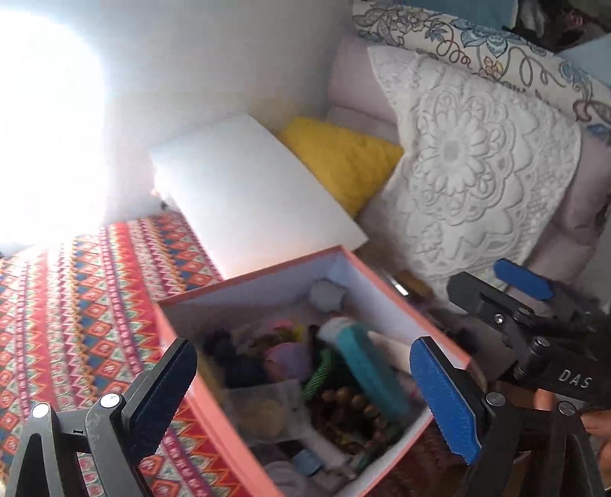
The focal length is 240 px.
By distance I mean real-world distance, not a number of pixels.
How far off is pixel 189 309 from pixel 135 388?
28.6cm

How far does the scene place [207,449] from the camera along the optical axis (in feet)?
0.791

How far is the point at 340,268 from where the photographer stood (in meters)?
0.473

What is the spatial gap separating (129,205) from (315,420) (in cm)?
75.7

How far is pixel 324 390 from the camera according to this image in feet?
1.006

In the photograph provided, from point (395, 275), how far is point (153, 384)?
2.159ft

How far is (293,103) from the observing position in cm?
75.9

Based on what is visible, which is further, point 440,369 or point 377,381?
point 377,381

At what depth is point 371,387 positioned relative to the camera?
295mm

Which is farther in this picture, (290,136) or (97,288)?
(290,136)

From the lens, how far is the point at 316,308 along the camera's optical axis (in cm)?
48.0

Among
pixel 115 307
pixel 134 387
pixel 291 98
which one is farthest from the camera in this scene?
pixel 291 98

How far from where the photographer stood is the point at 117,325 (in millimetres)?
340

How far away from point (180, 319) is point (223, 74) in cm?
67.0

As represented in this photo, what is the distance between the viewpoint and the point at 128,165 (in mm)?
539

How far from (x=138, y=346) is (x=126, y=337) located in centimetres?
3.2

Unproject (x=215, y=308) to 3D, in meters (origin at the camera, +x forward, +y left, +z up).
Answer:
(0.355, 0.141, -0.085)

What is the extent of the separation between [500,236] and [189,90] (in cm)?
89.8

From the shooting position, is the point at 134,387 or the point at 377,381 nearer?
the point at 134,387

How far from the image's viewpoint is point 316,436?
0.879 ft

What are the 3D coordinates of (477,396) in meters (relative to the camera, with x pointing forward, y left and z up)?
(0.059, -0.059, -0.049)

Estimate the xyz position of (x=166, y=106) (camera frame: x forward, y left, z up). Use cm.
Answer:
(51.2, 39.3, 41.4)

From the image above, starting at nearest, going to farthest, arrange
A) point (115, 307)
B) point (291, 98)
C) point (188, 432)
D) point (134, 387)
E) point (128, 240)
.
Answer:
point (134, 387)
point (188, 432)
point (115, 307)
point (128, 240)
point (291, 98)
